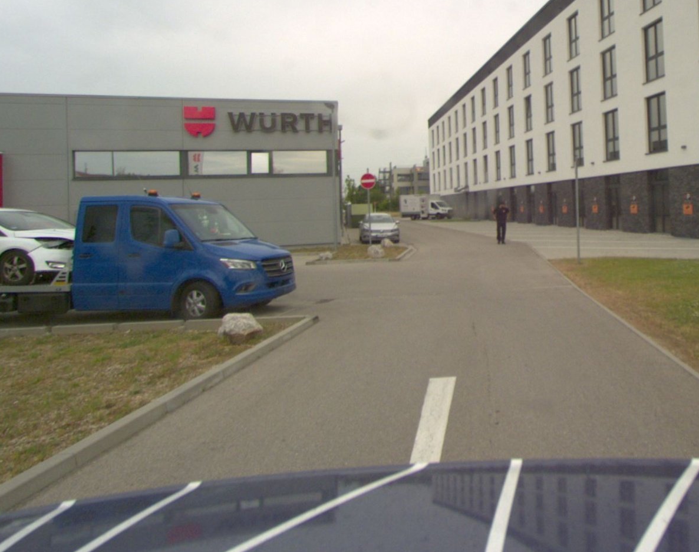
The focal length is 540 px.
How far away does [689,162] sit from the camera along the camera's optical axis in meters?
17.7

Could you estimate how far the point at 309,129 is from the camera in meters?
25.0

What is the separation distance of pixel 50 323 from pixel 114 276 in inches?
121

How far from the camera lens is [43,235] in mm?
12050

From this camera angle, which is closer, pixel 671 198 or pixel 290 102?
pixel 671 198

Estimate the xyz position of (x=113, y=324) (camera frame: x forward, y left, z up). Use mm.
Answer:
(12293, 4110, -788)

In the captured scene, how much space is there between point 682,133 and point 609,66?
8.04m

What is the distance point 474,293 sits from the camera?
11680mm

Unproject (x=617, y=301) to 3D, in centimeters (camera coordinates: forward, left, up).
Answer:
(879, -472, -57)

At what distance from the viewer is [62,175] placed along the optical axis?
2538 centimetres

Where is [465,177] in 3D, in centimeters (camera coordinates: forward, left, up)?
(5747, -1280, 1052)

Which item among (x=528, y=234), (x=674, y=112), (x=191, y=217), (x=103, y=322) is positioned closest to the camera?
(x=191, y=217)

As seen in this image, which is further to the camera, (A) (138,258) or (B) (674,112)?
(B) (674,112)

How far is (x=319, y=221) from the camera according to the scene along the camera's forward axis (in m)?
25.6

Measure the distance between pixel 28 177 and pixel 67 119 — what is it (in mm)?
2640

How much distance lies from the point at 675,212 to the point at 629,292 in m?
12.6

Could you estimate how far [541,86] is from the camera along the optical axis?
32768mm

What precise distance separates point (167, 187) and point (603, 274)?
19.1 metres

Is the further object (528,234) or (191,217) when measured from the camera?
(528,234)

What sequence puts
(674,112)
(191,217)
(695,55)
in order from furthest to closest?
(674,112) → (695,55) → (191,217)

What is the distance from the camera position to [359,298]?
1256 cm

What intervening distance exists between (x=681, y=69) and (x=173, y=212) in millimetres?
18295

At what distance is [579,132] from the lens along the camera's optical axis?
28394 millimetres
